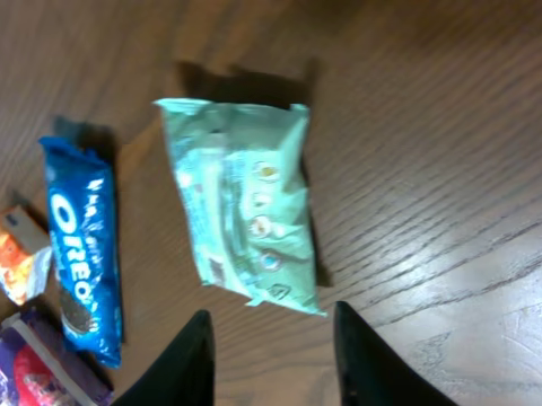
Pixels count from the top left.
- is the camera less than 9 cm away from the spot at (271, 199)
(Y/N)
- N
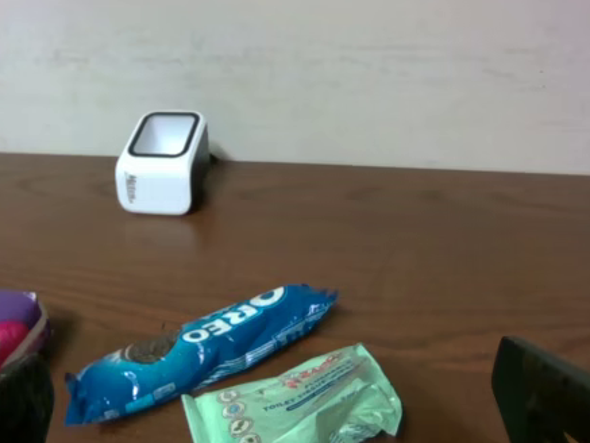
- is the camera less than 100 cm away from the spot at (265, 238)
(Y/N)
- Y
